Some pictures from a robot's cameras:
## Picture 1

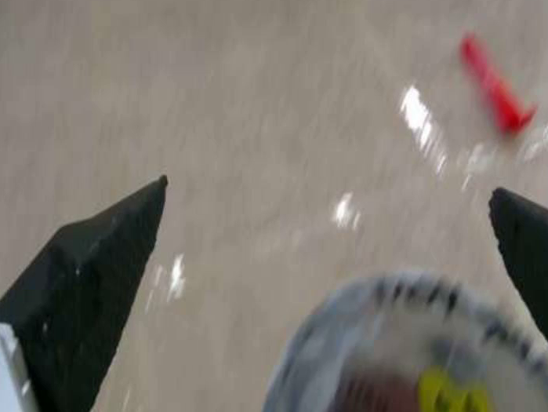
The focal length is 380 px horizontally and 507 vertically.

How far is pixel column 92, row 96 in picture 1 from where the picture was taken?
about 79.5 centimeters
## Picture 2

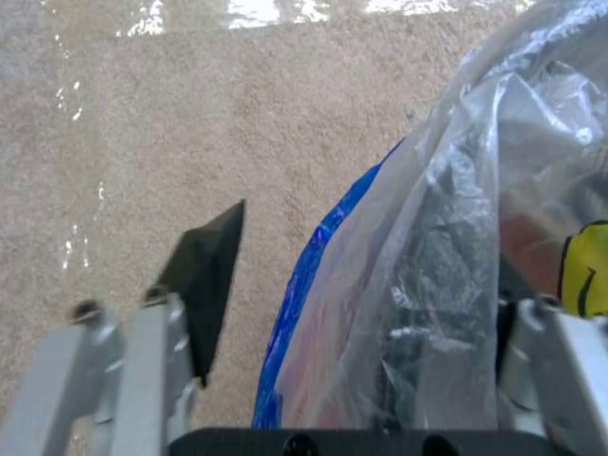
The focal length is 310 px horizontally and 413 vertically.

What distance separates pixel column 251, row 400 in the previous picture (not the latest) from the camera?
about 52.5 centimeters
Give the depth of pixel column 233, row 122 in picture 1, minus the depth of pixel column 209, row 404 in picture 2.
47.0 centimeters
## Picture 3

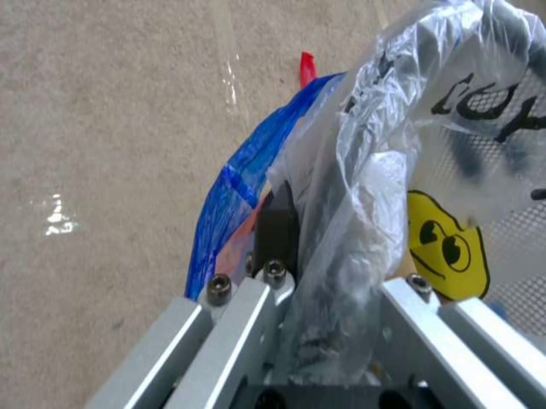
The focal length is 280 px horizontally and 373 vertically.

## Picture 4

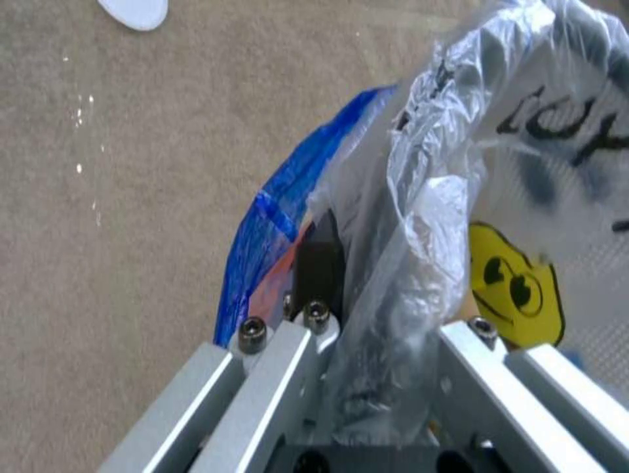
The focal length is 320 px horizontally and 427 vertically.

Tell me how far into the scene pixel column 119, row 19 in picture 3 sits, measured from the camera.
about 47.9 centimeters
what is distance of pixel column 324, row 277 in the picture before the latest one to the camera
about 9.6 centimeters
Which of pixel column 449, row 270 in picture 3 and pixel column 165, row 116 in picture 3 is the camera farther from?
pixel column 165, row 116 in picture 3
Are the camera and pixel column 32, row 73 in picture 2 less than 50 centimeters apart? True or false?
true
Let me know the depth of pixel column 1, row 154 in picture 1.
about 73.7 centimeters
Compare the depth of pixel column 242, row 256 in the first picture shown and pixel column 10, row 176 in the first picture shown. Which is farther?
pixel column 10, row 176 in the first picture shown
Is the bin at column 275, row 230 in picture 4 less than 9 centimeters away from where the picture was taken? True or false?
false
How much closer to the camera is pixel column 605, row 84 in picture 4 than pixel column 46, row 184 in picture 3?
25.3 centimeters
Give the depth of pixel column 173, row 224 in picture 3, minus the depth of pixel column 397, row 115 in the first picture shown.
-29.4 centimeters
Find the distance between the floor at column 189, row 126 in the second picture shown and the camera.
about 29.6 centimeters
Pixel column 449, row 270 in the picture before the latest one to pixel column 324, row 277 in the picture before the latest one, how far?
about 14.1 centimeters
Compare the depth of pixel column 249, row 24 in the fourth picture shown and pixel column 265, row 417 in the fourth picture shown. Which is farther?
pixel column 249, row 24 in the fourth picture shown
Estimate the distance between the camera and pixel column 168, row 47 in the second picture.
about 29.8 centimeters
